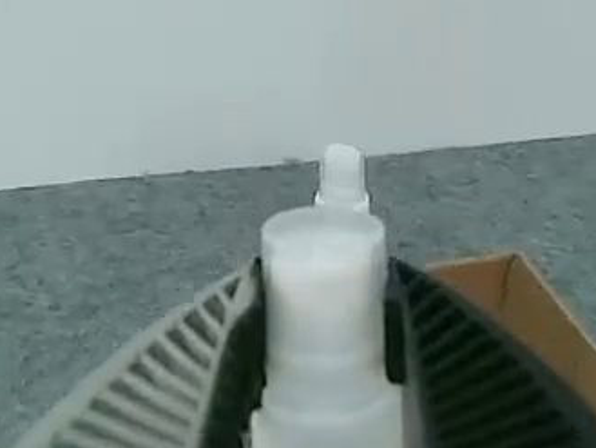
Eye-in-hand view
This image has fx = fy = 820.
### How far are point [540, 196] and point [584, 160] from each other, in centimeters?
about 7.1 centimeters

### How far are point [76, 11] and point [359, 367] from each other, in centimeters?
about 49.5 centimeters

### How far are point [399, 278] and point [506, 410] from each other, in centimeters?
about 3.8 centimeters

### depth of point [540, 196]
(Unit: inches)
about 23.9 inches

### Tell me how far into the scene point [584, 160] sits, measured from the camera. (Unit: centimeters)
about 64.7 centimeters

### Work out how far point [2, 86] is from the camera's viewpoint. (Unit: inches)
about 23.1 inches

